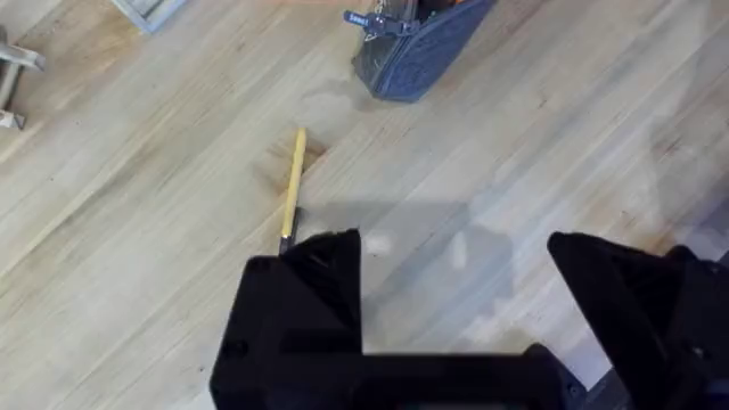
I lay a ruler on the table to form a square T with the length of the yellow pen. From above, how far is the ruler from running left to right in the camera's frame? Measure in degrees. 11 deg
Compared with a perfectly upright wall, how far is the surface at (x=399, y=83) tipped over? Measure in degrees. 19 deg
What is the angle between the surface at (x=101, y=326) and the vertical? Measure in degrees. 90 deg
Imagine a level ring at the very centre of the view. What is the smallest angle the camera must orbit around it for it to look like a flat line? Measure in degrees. 86 deg
